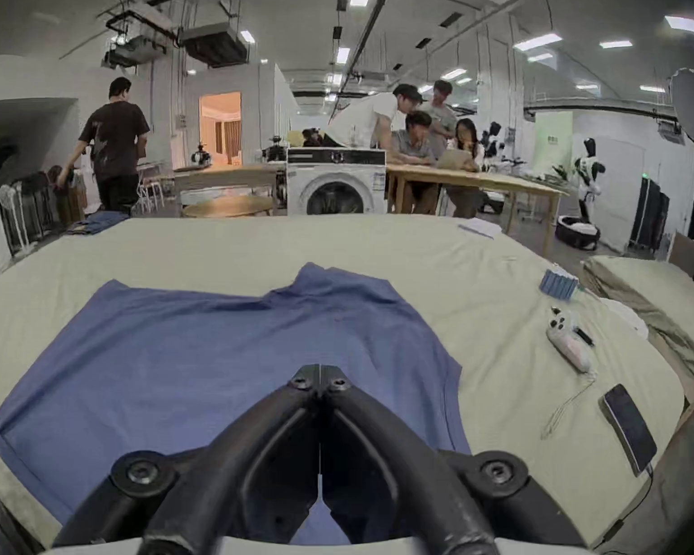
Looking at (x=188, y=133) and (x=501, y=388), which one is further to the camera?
(x=188, y=133)

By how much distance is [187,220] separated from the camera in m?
0.92

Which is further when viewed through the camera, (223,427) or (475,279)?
(475,279)

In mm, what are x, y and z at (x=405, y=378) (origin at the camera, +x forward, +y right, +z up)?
(305, 75, -127)

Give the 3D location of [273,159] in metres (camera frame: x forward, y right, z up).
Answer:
(2.529, -0.789, 1.297)

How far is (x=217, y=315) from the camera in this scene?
0.38 metres

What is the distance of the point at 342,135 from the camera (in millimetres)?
1781

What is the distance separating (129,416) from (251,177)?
1.49 metres

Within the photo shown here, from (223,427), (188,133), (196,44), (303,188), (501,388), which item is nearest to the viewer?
(223,427)

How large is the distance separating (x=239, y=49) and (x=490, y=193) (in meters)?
5.96

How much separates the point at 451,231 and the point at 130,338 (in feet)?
3.22

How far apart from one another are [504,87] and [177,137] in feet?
26.68

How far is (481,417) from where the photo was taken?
25.7 cm

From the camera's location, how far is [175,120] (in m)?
4.27

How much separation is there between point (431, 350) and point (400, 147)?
7.218ft

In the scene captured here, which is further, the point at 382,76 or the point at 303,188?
the point at 382,76

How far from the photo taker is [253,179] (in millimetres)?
1445

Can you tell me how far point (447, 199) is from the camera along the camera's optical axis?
2552mm

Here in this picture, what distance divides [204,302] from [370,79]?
29.958 ft

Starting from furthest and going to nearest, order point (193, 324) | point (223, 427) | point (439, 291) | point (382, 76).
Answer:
1. point (382, 76)
2. point (439, 291)
3. point (193, 324)
4. point (223, 427)

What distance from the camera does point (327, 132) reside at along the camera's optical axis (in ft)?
5.98

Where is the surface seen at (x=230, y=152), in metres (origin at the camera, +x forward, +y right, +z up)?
(5.548, -2.941, 3.196)

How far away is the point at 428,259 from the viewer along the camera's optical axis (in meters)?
0.66
